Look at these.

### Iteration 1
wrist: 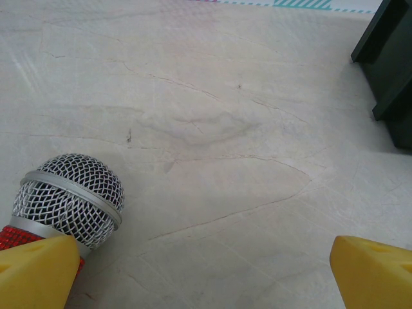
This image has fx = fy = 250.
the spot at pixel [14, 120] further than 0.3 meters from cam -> nope
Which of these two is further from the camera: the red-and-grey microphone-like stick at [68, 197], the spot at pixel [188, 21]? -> In this photo, of the red-and-grey microphone-like stick at [68, 197] and the spot at pixel [188, 21], the more distant one is the spot at pixel [188, 21].

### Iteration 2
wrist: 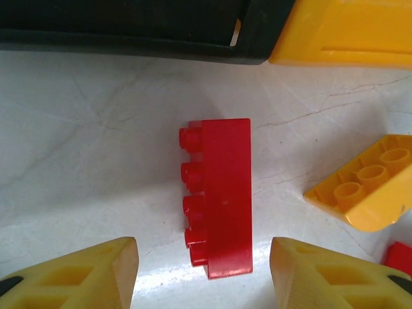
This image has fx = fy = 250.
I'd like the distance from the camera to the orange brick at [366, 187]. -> In camera coordinates, the orange brick at [366, 187] has a depth of 0.123 meters.
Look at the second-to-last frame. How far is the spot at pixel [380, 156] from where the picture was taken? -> The scene depth at the spot at pixel [380, 156] is 0.198 meters.
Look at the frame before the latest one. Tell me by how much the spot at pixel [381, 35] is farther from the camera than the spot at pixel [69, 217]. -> From the camera, the spot at pixel [381, 35] is more distant than the spot at pixel [69, 217] by 0.130 meters.

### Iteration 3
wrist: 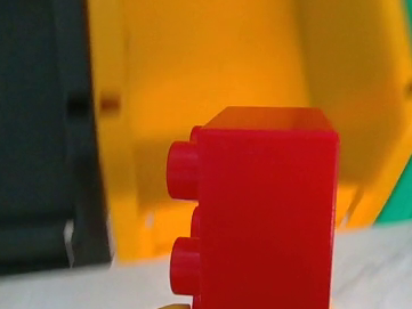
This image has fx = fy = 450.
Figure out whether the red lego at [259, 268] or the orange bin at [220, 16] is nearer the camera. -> Depth-wise, of the orange bin at [220, 16] and the red lego at [259, 268], the nearer is the red lego.
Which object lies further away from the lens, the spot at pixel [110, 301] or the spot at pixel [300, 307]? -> Of the spot at pixel [110, 301] and the spot at pixel [300, 307], the one with the larger depth is the spot at pixel [110, 301].

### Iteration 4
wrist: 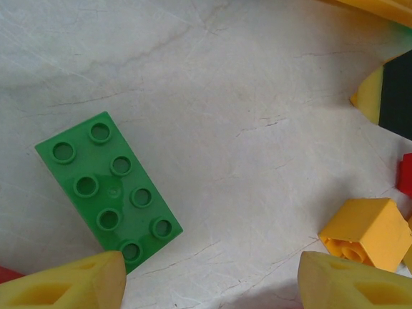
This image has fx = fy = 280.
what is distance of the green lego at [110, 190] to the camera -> The z-distance from the camera to the green lego at [110, 190] is 0.114 meters.
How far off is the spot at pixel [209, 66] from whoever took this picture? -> By my estimate, the spot at pixel [209, 66] is 0.167 meters from the camera.

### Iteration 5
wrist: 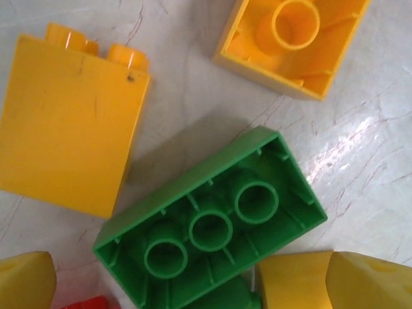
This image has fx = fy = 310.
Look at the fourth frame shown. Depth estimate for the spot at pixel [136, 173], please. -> The distance between the camera and the spot at pixel [136, 173] comes out to 0.120 meters.
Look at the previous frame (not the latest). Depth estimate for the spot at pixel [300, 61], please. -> From the lens, the spot at pixel [300, 61] is about 0.196 meters away.
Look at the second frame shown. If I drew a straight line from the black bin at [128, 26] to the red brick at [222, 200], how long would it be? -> The red brick at [222, 200] lies at a distance from the black bin at [128, 26] of about 0.069 meters.
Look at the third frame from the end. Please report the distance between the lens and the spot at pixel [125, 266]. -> The spot at pixel [125, 266] sits 0.218 meters from the camera.
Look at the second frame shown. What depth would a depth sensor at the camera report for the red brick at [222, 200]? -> The distance from the camera to the red brick at [222, 200] is 0.098 meters.
